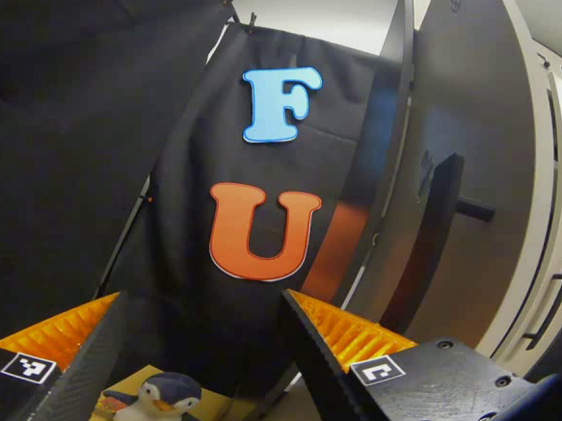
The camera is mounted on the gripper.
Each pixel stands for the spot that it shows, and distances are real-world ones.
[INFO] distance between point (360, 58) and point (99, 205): 43.4 inches.
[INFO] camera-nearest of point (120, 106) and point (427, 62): Point (427, 62).
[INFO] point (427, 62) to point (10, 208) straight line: 29.7 inches.
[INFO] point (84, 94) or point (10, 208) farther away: Point (84, 94).
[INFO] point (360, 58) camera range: 41.8 inches.
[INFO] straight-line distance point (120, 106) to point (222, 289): 25.3 inches.
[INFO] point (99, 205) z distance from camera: 27.0 inches.
